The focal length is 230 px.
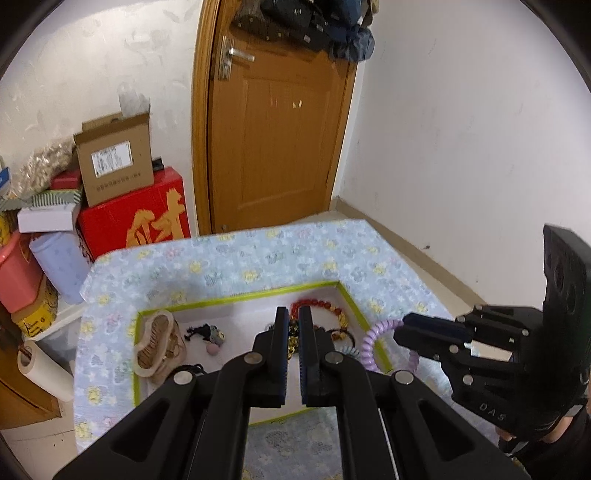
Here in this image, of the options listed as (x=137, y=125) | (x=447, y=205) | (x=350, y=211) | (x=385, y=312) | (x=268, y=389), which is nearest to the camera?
(x=268, y=389)

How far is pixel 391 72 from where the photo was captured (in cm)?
87.2

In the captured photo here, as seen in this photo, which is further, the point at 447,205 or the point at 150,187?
the point at 447,205

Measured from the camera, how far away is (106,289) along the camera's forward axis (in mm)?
273

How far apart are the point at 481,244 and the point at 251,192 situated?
120.5 centimetres

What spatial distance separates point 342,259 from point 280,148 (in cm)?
80.1

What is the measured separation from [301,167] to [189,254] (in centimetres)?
95.8

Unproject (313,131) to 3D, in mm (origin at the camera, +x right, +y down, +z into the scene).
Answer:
(111, -639, 1069)

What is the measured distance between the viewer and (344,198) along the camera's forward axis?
4.923 ft

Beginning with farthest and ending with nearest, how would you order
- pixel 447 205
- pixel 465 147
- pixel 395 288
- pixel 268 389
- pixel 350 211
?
pixel 350 211, pixel 447 205, pixel 465 147, pixel 395 288, pixel 268 389

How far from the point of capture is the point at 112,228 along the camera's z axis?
55.9 centimetres

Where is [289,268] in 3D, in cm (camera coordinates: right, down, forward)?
(-0.4, 2.5, 36.9)

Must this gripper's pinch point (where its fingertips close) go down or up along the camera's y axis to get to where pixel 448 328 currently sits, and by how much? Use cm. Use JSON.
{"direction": "down", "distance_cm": 2.0}

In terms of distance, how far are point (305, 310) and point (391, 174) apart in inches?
50.38

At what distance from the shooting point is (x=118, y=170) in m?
0.50

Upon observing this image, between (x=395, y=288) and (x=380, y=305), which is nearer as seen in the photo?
(x=380, y=305)

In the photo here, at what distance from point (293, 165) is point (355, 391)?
117.4cm

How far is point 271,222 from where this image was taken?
49.83 inches

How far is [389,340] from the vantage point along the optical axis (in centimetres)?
27.7

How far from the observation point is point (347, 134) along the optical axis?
1.24 m

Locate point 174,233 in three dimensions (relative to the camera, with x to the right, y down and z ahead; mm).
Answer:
(-437, -74, 762)

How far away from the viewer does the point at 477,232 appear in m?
0.87

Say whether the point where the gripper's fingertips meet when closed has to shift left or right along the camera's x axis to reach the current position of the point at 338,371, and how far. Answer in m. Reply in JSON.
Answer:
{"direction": "right", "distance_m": 0.017}

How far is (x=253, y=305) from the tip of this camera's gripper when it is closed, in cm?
16.6

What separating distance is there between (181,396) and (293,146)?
114.8 centimetres

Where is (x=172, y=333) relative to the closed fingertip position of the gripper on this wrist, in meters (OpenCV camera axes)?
(-0.134, 0.055, 0.088)
